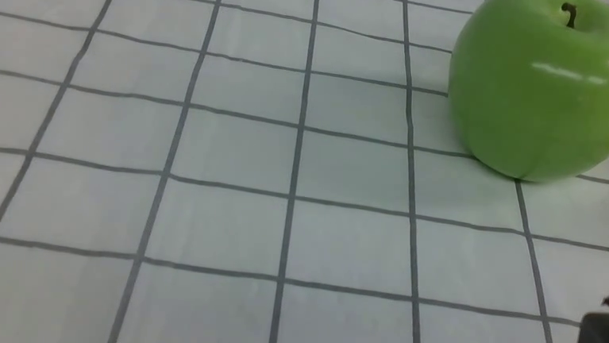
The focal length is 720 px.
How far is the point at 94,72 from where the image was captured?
309 millimetres

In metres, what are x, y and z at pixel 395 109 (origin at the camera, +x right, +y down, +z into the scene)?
(0.042, -0.028, 0.326)

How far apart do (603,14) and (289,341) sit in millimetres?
174

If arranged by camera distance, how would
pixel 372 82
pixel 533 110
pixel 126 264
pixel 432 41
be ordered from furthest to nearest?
pixel 432 41, pixel 372 82, pixel 533 110, pixel 126 264

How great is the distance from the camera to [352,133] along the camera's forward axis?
310mm

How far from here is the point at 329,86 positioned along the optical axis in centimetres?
33.0

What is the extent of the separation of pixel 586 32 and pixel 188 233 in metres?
0.166

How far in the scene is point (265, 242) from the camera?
10.26 inches

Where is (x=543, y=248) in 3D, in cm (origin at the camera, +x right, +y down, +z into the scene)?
(9.5, 3.1, 28.1)

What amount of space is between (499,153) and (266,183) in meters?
0.096

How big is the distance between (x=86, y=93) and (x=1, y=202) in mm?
64

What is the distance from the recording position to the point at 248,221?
10.47 inches

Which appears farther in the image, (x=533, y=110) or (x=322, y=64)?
(x=322, y=64)

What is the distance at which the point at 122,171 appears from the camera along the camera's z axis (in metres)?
0.274

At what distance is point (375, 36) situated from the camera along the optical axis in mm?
365

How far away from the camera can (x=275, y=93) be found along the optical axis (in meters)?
0.320

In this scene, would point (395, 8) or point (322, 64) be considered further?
point (395, 8)

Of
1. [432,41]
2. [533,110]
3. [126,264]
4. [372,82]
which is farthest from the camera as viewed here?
[432,41]

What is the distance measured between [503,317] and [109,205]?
147 mm

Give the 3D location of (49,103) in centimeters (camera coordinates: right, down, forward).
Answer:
(-10.1, -2.7, 29.2)

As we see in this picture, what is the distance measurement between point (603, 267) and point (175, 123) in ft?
0.596

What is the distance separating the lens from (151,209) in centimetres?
26.3

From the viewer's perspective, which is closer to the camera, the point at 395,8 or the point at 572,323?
the point at 572,323
